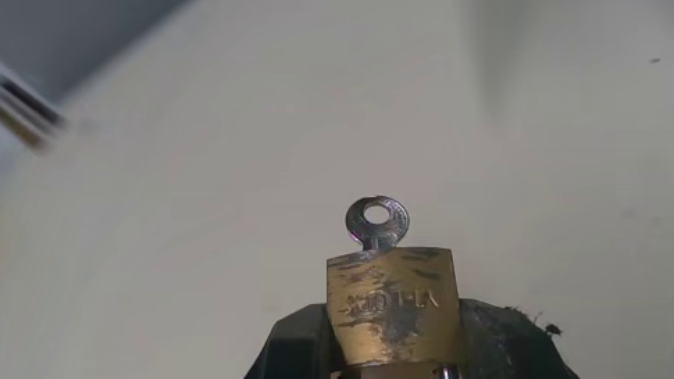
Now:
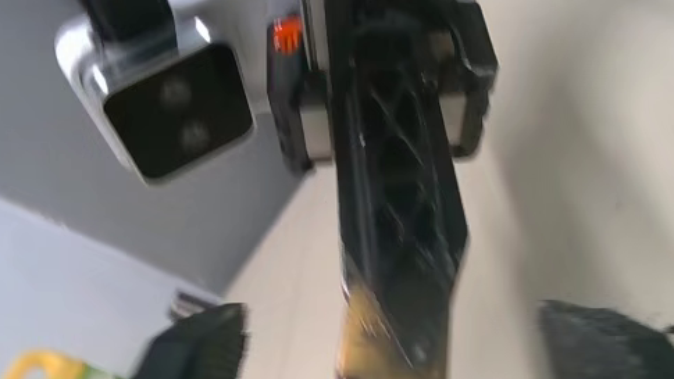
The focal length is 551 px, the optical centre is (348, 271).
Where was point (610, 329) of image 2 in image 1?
on the gripper
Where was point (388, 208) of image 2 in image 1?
moved
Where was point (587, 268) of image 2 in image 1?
[606, 94]
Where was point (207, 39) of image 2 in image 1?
out of view
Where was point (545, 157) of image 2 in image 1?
out of view
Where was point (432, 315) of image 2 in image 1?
moved
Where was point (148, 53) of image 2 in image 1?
out of view
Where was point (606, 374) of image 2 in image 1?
on the gripper
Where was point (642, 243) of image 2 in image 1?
out of view
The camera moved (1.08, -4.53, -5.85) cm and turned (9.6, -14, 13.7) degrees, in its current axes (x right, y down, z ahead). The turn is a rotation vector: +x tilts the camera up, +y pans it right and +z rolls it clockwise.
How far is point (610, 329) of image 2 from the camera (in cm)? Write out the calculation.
In image 1: it moves with the camera, so can't triangulate
Depth by eye ≈ 8.2 cm
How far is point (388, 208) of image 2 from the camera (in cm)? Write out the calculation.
In image 1: it moved, so can't triangulate
Depth by eye ≈ 12.4 cm
